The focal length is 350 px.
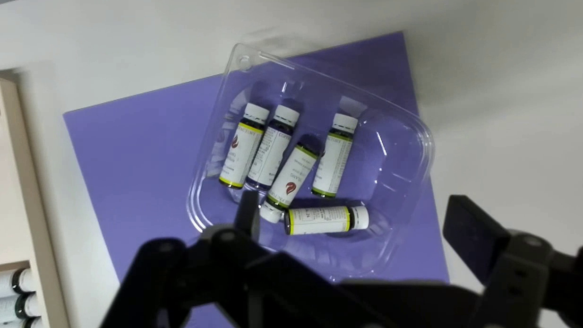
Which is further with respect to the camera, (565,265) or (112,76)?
(112,76)

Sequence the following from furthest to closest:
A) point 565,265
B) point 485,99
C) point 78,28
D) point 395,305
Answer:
point 485,99
point 78,28
point 565,265
point 395,305

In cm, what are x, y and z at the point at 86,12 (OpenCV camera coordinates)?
(-18.5, -13.6, 31.3)

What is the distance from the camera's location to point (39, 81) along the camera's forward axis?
0.32 meters

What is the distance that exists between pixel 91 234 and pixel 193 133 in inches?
5.70

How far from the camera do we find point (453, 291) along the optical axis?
9.4 cm

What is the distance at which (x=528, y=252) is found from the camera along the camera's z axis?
0.361ft

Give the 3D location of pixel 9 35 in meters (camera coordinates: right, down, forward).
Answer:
(-0.254, -0.116, 0.311)

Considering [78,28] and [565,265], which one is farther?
[78,28]

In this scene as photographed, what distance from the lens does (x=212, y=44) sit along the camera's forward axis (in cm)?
32.1

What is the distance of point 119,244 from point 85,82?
0.16 metres

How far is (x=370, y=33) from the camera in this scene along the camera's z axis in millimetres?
328

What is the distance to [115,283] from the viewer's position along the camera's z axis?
35.1cm

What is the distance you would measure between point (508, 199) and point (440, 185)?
7.4 cm

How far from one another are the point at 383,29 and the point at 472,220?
0.24m

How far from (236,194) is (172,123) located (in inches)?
3.62

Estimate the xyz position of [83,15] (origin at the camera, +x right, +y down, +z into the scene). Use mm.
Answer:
(-187, -134, 313)

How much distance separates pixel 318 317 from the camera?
0.07 m

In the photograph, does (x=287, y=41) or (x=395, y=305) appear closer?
(x=395, y=305)

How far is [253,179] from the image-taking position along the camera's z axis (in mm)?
321

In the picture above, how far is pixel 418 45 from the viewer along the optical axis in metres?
0.33

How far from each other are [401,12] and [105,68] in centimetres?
28.1

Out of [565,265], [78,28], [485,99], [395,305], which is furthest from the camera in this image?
[485,99]
